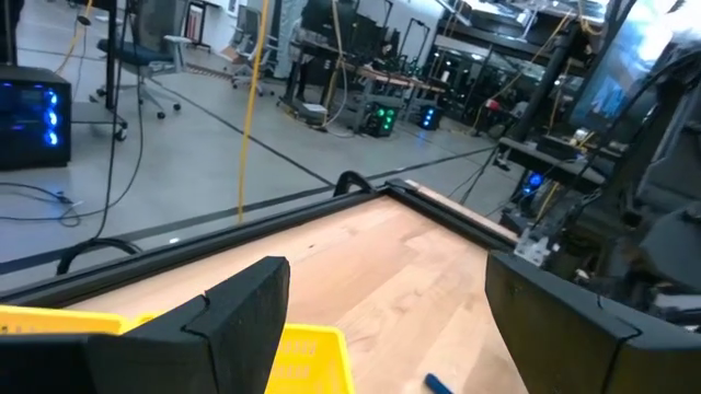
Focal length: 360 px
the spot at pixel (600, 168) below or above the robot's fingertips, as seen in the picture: above
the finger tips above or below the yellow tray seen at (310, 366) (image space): above
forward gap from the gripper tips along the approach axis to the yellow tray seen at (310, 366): 130 mm
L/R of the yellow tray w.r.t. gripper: left
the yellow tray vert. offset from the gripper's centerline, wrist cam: down 172 mm
